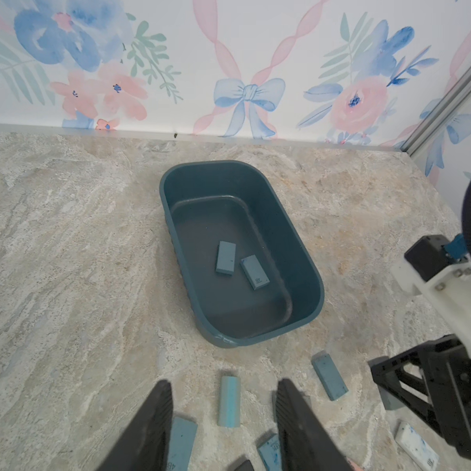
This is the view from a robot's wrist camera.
**Question:** how far to strafe and how far to raise or lower to aim at the white eraser located at 410,440
Round it. Reply in plain English.
**Answer:** Before approaching the white eraser located at 410,440, the arm must first move 22 cm right and 25 cm down.

**Question:** What lateral correction lines the TCP up with the teal-blue rectangular eraser located at 326,370? Round it. Reply in plain English.
**Answer:** Measured left/right from the fingertips, the teal-blue rectangular eraser located at 326,370 sits 12 cm right.

**Question:** Distance between end-effector fingertips and the dark grey eraser located at 227,249? Round it. Reply in plain English.
**Answer:** From the fingertips, the distance to the dark grey eraser located at 227,249 comes to 28 cm.

